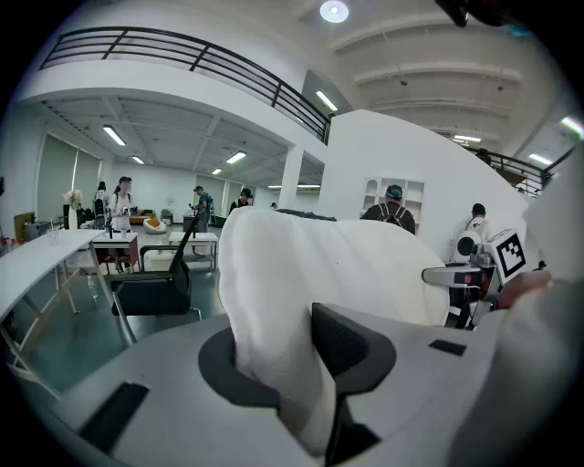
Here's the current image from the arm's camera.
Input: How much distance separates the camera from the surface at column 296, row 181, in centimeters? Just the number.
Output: 261.1
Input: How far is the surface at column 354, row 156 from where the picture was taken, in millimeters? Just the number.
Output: 2410
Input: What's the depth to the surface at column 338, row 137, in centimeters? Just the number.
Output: 267.2
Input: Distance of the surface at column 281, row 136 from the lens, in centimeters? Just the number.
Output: 210.7
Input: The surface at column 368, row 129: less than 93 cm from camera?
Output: No.
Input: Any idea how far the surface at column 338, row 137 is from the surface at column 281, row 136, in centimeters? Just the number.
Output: 145.1
